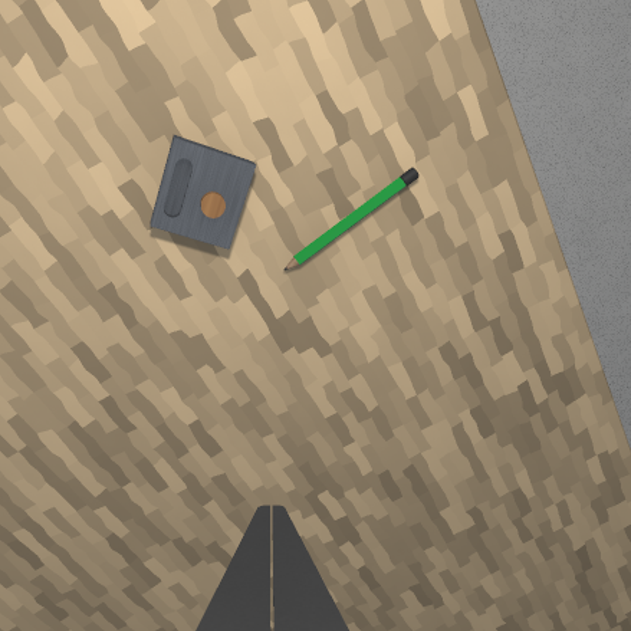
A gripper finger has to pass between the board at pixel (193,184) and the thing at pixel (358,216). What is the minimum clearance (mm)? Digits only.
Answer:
49
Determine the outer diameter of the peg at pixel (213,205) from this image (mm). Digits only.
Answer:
18
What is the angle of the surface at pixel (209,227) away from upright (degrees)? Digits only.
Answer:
90
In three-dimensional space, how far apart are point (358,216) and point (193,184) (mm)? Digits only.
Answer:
130
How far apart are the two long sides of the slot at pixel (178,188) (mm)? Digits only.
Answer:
13
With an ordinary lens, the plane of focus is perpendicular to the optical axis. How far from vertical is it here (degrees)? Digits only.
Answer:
65
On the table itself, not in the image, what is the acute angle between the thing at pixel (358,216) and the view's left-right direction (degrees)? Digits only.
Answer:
34
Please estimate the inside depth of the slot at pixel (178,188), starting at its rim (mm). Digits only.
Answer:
7
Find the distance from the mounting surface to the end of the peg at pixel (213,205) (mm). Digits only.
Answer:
7
